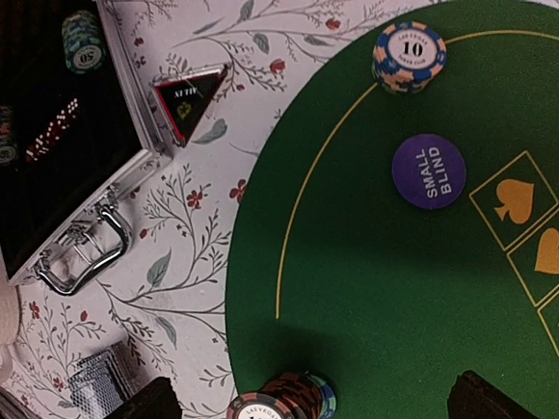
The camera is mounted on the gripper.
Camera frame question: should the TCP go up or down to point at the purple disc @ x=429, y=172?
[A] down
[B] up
[B]
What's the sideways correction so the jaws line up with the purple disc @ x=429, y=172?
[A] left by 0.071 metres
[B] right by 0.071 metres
[B]
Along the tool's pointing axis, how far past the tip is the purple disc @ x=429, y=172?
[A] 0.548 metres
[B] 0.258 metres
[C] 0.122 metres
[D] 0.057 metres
[C]
